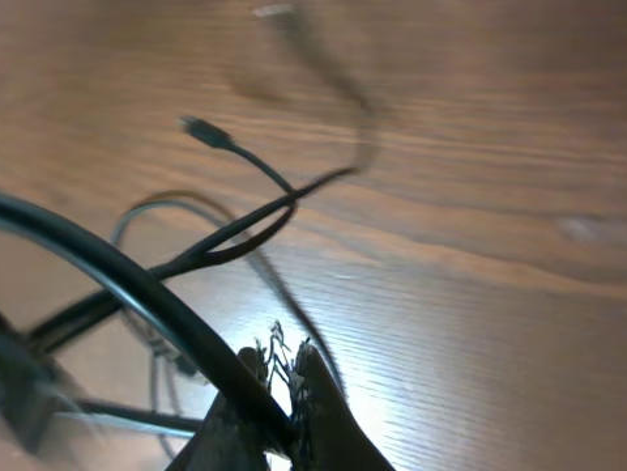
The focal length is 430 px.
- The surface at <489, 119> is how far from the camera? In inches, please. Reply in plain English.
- Measured from the camera, the surface at <489, 119> is 10.7in away.
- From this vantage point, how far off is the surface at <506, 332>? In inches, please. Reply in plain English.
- The surface at <506, 332> is at a depth of 11.1in.
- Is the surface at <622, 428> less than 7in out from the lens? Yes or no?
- No.
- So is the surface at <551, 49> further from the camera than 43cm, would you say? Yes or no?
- No.
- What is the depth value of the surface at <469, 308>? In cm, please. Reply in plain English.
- From where the picture was taken, the surface at <469, 308> is about 28.4cm away.
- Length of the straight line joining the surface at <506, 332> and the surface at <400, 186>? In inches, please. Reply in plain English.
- The distance of the surface at <506, 332> from the surface at <400, 186> is about 4.5in.
